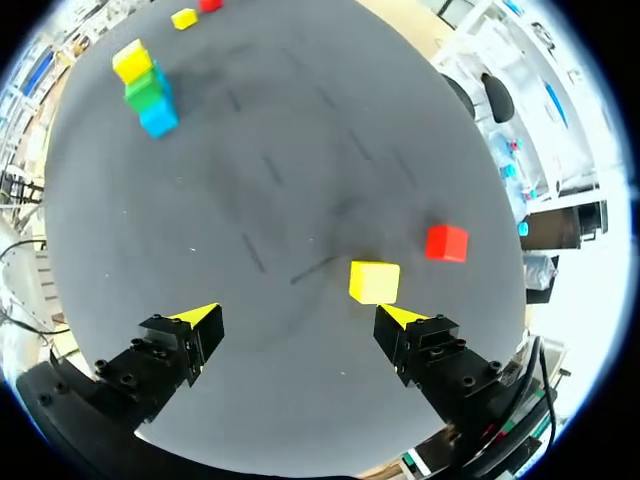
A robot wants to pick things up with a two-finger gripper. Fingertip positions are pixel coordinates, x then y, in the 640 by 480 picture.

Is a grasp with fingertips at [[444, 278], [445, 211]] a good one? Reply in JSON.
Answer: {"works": true}

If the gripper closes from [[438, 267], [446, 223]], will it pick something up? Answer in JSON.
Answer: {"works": true}

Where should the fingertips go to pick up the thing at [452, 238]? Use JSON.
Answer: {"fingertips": [[435, 279], [447, 212]]}

